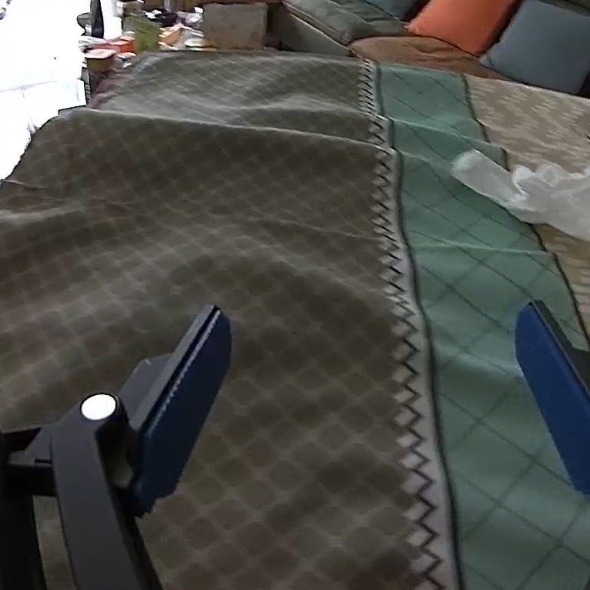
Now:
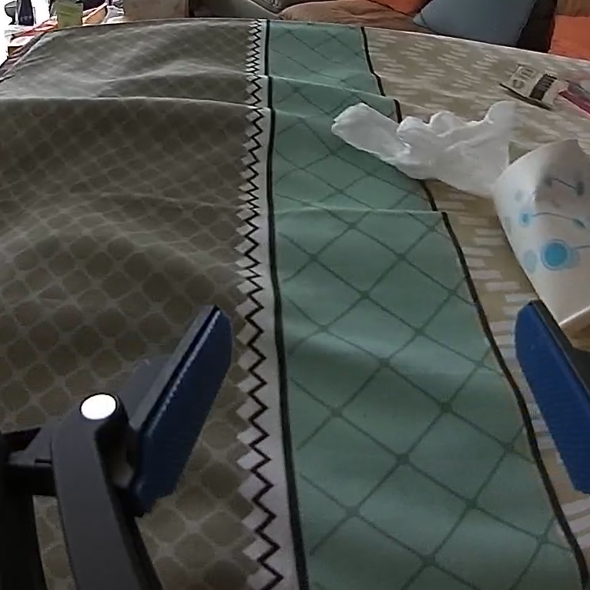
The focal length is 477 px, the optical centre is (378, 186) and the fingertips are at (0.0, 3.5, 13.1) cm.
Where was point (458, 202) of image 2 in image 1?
[562, 244]
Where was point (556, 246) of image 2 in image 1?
out of view
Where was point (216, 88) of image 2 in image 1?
[342, 125]
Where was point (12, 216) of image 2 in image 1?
[150, 231]
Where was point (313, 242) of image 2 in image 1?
[450, 274]
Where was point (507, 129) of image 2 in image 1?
out of view
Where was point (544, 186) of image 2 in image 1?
out of view
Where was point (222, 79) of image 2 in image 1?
[348, 118]
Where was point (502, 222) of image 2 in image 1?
out of view
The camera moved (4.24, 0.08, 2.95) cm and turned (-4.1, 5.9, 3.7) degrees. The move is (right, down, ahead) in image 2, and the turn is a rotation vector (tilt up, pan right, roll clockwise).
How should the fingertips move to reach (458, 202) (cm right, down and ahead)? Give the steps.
Match in image 1: (562, 244)
Lens distortion: too large to triangulate
Estimated depth ≈ 25.7 cm
Right of the camera = (x − centre x) × depth / focal length = (458 − 378) × 25.7 / 477 = 4.3 cm
Down from the camera = (y − centre y) × depth / focal length = (202 − 186) × 25.7 / 477 = 0.9 cm
From the fingertips = (right, down, depth) − fingertips = (4.3, 0.9, 25.7) − (0.0, 3.5, 13.1) = (4.3, -2.6, 12.6) cm
Would the fingertips close on that exact spot? no
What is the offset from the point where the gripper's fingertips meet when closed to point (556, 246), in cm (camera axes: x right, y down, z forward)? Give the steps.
Match in image 1: out of view, so can't triangulate
Estimated depth ≈ 18.8 cm
Right of the camera ≈ 7.4 cm
Down from the camera ≈ 2.5 cm
From the fingertips = (right, down, depth) − fingertips = (7.4, 2.5, 18.8) − (0.0, 3.5, 13.1) = (7.4, -1.0, 5.7) cm
Would the fingertips close on that exact spot? no
